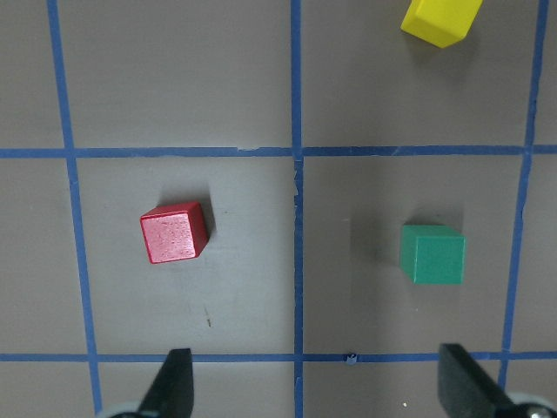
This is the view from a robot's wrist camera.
Operator: Rotate the picture 270 degrees clockwise. Does the green block at (432,248) end up above or below the red block at (175,232)?
(A) above
(B) below
Robot: (A) above
Operator: One statement says the red block at (175,232) is right of the image centre; another says it is left. Which should be rejected, the second or the first?
(A) the second
(B) the first
Robot: (B) the first
Operator: Drag the green block at (432,248) horizontally toward the nearest side edge of the frame. Which of its sides is at the back, left or right?
(A) right
(B) left
Robot: (B) left
